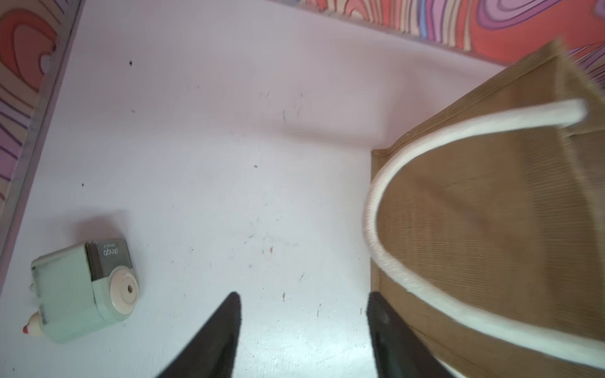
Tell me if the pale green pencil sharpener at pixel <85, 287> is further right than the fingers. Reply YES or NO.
NO.

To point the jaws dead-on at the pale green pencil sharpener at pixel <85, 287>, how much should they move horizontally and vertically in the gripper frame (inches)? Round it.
8 left, 4 down

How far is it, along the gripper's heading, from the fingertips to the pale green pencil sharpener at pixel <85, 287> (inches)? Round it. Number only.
3

